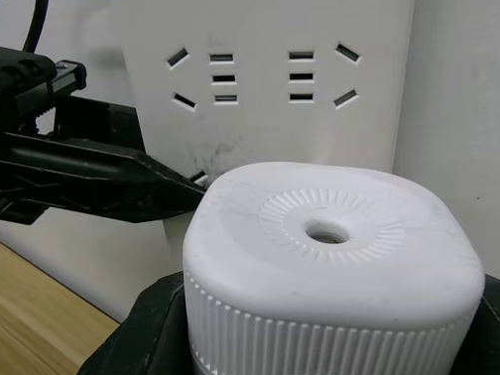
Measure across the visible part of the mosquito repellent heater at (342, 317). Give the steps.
Physical size ≈ 5.1 cm
Endpoints: (187, 317), (473, 317)
Apparent size = 473 − 187 = 286 px
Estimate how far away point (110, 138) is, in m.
0.171
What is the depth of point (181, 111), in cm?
12.6
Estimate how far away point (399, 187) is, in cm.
9.3
